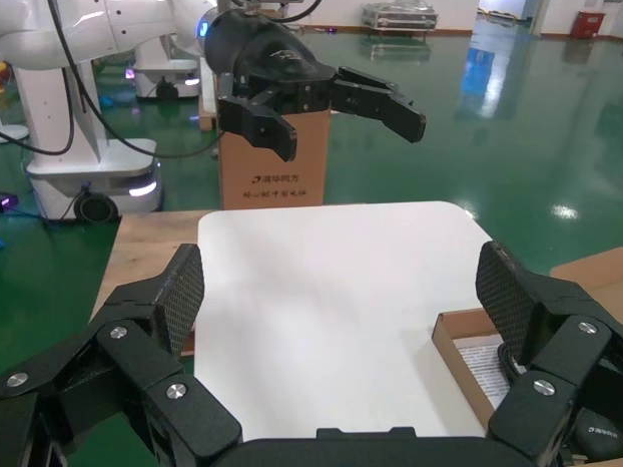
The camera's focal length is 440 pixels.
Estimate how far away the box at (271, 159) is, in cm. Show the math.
Real size: about 43.2 cm
Edge pixels: (220, 162), (327, 157)
Size in the image = sqrt((327 - 220)^2 + (162 - 157)^2) = 107 px
Distance from the camera = focal length * real size / size in the image = 440 * 43.2 / 107 = 177.6 cm
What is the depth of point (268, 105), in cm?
33.6
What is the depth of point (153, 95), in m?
4.786
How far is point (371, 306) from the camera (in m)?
0.697
